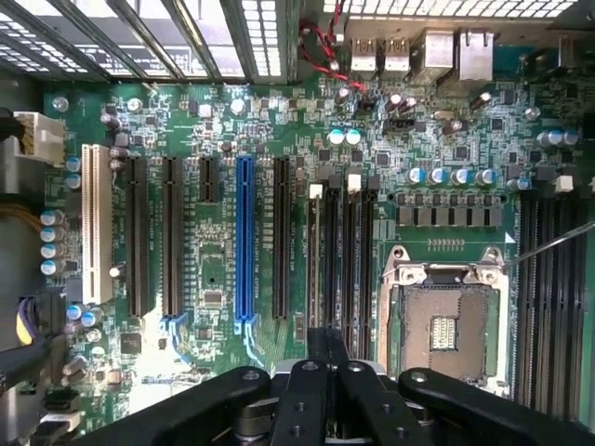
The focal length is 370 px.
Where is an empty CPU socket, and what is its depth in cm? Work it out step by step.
Location: (446, 321)
Edge pixels: (403, 331), (484, 332)
Size in pixels = √((484 − 403)² + (332 − 331)²) = 81 px
Actual size ≈ 4.9 cm
Depth = focal length × actual size ÷ size in pixels = 370 × 4.9 ÷ 81 = 22.4 cm
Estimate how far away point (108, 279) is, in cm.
20.3
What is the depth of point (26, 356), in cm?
15.3
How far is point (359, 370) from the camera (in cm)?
11.1
